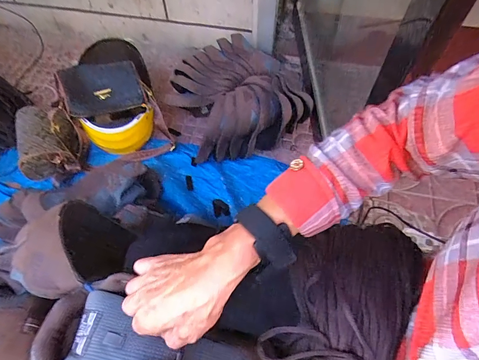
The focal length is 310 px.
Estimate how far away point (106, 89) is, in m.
0.853
